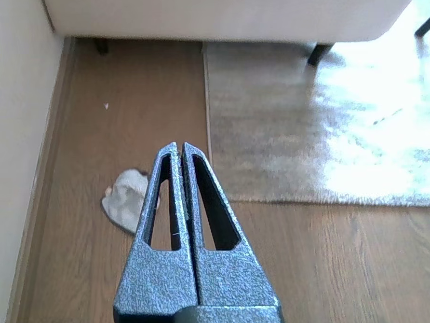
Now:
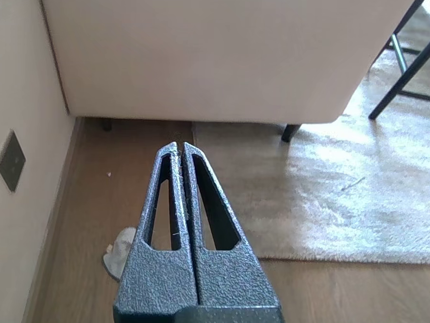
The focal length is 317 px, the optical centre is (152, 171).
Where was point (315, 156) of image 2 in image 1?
[345, 82]
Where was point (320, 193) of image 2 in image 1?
[348, 127]
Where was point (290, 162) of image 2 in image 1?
[316, 91]
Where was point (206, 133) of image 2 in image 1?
[219, 56]
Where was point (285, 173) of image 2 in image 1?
[309, 103]
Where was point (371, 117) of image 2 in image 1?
[418, 33]
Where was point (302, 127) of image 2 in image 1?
[335, 48]
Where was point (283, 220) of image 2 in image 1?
[303, 158]
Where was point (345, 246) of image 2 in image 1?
[373, 188]
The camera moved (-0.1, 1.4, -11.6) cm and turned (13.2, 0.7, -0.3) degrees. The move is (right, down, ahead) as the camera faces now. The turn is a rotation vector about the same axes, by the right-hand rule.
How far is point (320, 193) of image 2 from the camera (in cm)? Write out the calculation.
Match in image 1: (348, 127)
Lens distortion: small
Corrected for the turn = (348, 127) rotated by (-13.2, -0.7, 0.3) degrees = (342, 201)
Shift in x = 342 - 320 = 22 px
Pixels from centre = 342 - 152 = 190 px
Depth = (focal length × move right - pixels from centre × move ahead) / shift = (317 × (-0.1) - 190 × (-11.6)) / 22 = (-31.7 - (-2204)) / 22 = 2172.3 / 22 = 98.7 cm
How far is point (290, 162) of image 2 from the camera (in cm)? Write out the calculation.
Match in image 1: (316, 91)
Lens distortion: small
Corrected for the turn = (316, 91) rotated by (-13.2, -0.7, 0.3) degrees = (307, 167)
Shift in x = 307 - 290 = 17 px
Pixels from centre = 307 - 152 = 155 px
Depth = (focal length × move right - pixels from centre × move ahead) / shift = (317 × (-0.1) - 155 × (-11.6)) / 17 = (-31.7 - (-1798)) / 17 = 1766.3 / 17 = 103.9 cm
